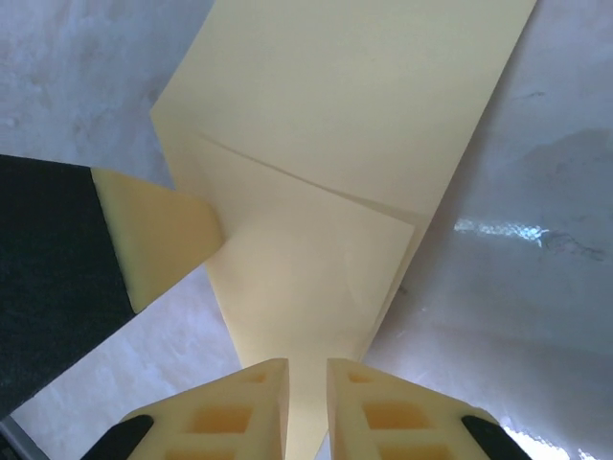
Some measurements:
**Question:** Say the depth of point (140, 395). (in mm) A rough figure will do.
**Answer:** 217 millimeters

**Question:** Nearer to camera: point (166, 312), or point (34, 330)?
**Answer:** point (34, 330)

**Question:** Give me the direct distance from point (554, 285) to point (34, 330). (in mm) A rough figure will do.
**Answer:** 124 millimeters

**Question:** What is the depth value of point (388, 212), in mm? A rough figure will do.
**Answer:** 130 millimeters

**Question:** Given point (554, 285) and point (169, 69), return the one closer to the camera.
**Answer:** point (554, 285)

**Question:** Say the depth of point (208, 143). (in mm) A rough figure will do.
**Answer:** 179 millimeters

